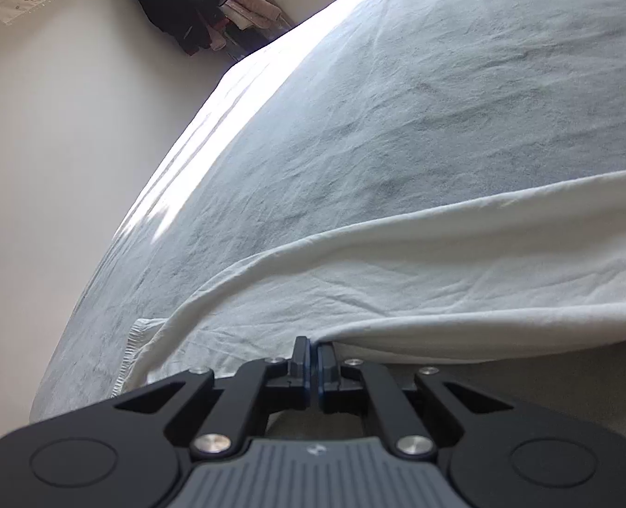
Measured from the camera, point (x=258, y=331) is 24 centimetres away.
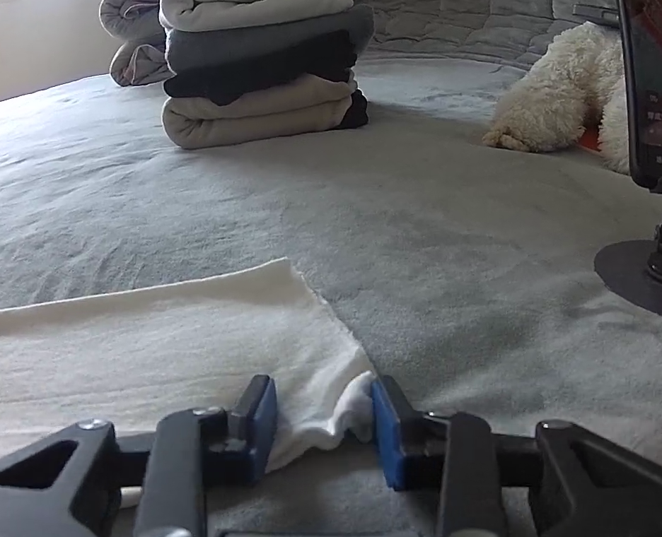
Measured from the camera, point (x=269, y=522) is 12 centimetres away.
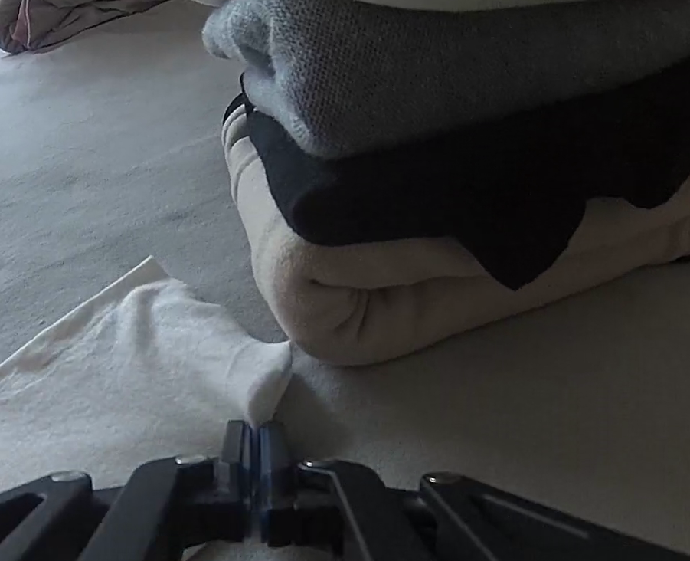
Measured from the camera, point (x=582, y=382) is 17 centimetres away.
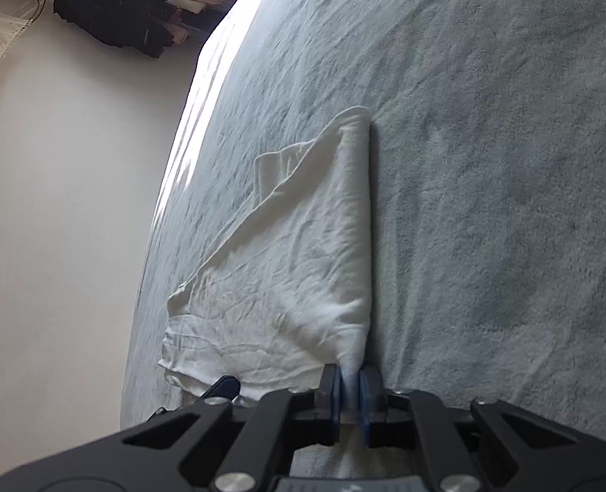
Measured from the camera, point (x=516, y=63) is 11 centimetres away.
